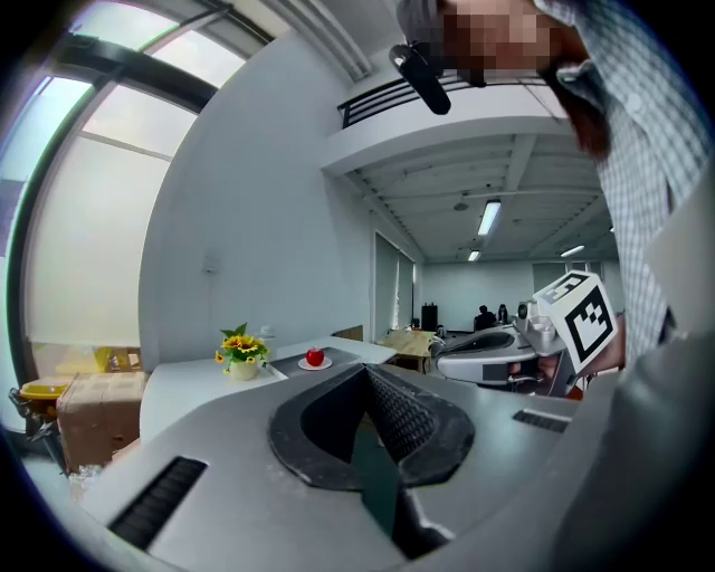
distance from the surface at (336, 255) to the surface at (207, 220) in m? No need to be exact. 1.2
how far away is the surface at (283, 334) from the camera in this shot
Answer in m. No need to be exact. 1.1
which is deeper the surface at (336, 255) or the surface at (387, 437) surface at (336, 255)
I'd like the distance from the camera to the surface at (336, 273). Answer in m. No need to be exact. 1.7
